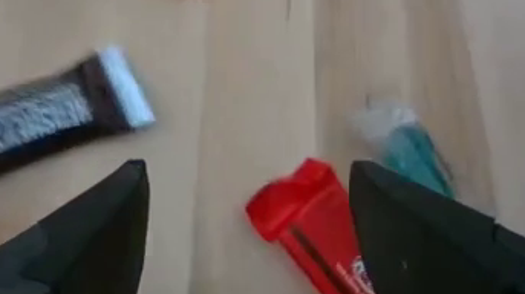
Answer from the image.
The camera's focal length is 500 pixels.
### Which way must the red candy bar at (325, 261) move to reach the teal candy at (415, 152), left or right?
right

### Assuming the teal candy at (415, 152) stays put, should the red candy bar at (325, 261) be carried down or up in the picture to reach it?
up

